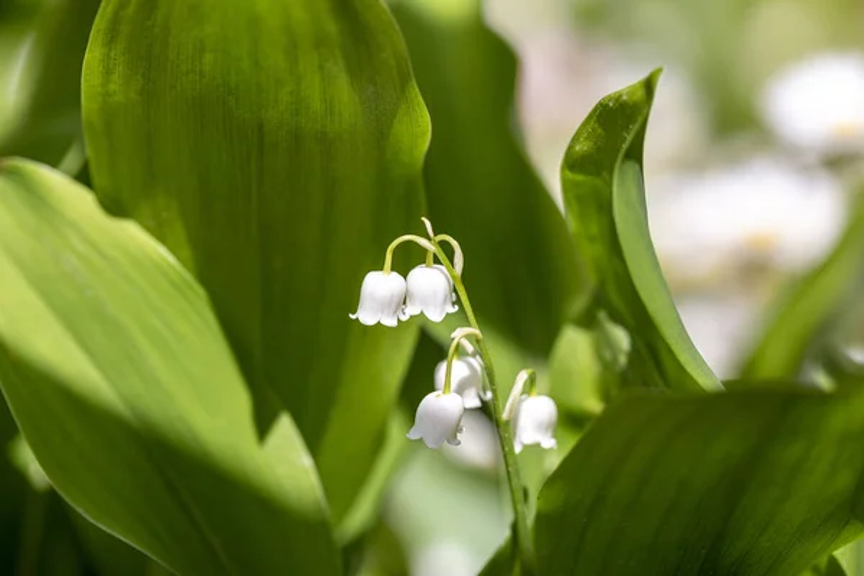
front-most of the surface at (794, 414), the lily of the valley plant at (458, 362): surface at (794, 414)
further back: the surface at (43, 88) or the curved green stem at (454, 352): surface at (43, 88)
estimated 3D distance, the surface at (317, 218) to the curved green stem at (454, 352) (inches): 1.3
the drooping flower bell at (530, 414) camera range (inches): 8.8
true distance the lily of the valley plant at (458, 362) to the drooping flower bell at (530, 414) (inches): 0.5
